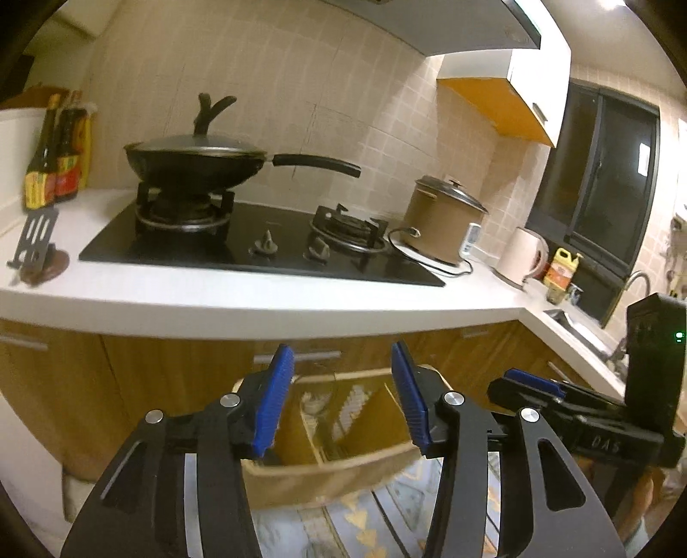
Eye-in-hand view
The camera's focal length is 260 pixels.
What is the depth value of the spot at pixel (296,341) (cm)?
About 36.6 cm.
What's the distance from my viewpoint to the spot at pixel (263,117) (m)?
About 0.658 m.
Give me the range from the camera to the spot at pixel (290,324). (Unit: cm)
About 33.5 cm.
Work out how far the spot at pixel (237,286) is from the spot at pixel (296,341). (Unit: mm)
About 114 mm.
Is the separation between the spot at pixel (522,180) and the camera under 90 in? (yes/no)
Yes.
